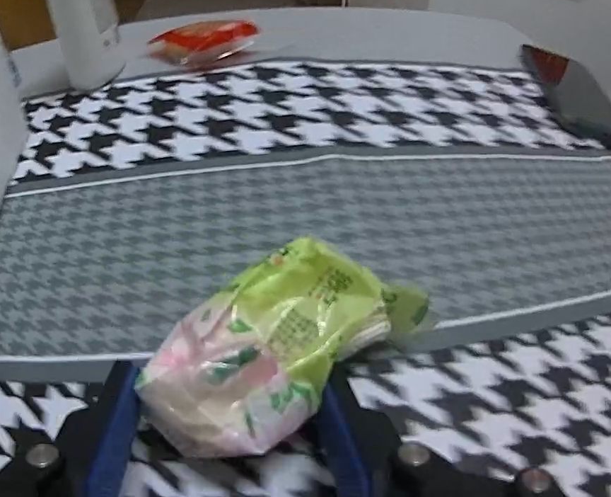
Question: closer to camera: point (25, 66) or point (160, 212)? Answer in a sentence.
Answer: Point (160, 212) is closer.

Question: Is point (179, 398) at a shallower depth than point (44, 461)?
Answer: no

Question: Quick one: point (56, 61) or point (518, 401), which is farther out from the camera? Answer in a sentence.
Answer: Point (56, 61) is further away.

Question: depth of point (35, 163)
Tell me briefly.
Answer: Somewhere near 22.0 cm.

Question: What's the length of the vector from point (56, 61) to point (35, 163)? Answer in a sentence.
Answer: That's roughly 18.1 cm.

